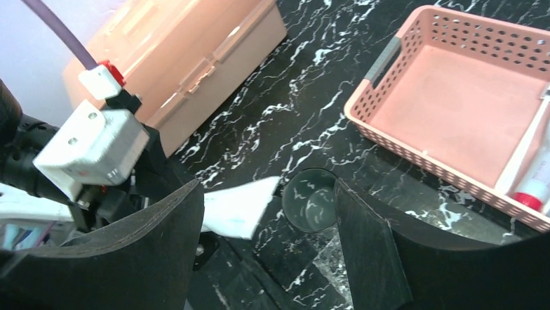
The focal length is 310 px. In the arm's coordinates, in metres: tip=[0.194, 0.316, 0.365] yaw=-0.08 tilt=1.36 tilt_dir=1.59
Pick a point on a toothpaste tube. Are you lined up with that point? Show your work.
Toothpaste tube: at (548, 166)
Spot straight below the gripper: (373, 255)
Offset right in the picture ≈ 0.222 m
Offset up in the picture ≈ 0.083 m
Picture right, in the arm's axes = (cos(yaw), sin(yaw)) = (cos(-0.08), sin(-0.08)) = (0.997, -0.080)
Picture up, in the arm's axes = (-sin(yaw), cos(yaw)) = (0.080, 0.997)
Move = offset right × picture right + offset up × picture up = 0.222 × (0.997, -0.080) + 0.083 × (0.080, 0.997) = (0.228, 0.065) m
Target = tip + move = (0.194, 0.316) + (0.228, 0.065) = (0.422, 0.381) m
Distance to move = √(0.228² + 0.065²) = 0.237 m
Lined up (within 0.02 m)? 0.237 ≥ 0.02, so no
